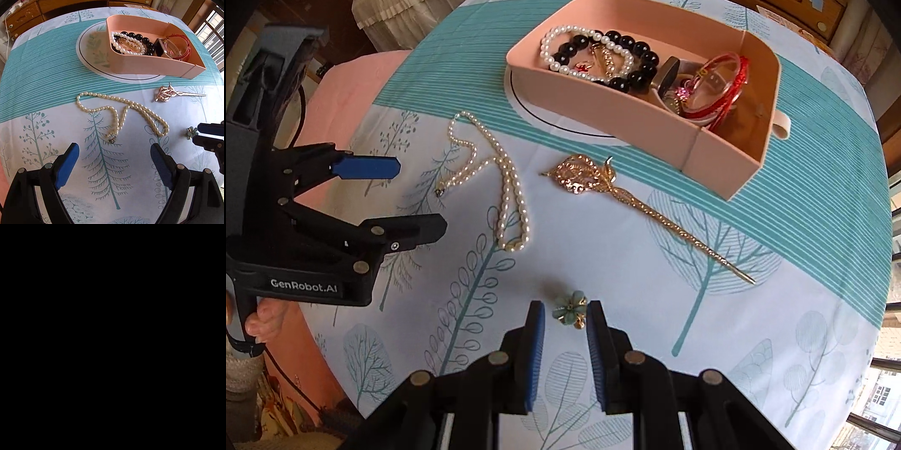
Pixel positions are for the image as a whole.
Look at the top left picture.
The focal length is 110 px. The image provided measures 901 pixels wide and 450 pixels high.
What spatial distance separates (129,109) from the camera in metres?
0.151

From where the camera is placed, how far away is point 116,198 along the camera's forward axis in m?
0.121

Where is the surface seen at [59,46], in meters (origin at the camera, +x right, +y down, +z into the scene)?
(-0.111, -0.140, 0.172)

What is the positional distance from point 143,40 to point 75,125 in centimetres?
20.2

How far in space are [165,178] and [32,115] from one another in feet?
0.647

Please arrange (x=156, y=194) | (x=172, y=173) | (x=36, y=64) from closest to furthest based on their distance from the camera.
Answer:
1. (x=172, y=173)
2. (x=156, y=194)
3. (x=36, y=64)

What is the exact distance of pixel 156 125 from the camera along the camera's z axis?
14.4 cm

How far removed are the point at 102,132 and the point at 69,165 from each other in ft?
0.219

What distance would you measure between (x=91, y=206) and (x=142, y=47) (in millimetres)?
294

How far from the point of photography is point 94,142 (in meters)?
0.138

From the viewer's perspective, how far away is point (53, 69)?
15.9 cm

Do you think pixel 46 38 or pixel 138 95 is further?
pixel 46 38

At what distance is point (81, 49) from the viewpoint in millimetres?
171

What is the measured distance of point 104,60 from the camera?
0.167 metres

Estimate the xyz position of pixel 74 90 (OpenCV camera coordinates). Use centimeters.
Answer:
(-5.6, -3.3, 15.2)

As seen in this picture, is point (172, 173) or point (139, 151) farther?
point (139, 151)

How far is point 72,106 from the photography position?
14.7 cm

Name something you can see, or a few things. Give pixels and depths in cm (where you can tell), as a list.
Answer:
- long pearl necklace (123, 110)
- small green flower brooch (190, 132): 14.0 cm
- gold hairpin (169, 93): 15.5 cm
- pink jewelry tray (148, 66): 14.3 cm
- white round mat (93, 51): 17.1 cm
- tree-print cloth (96, 163): 13.2 cm
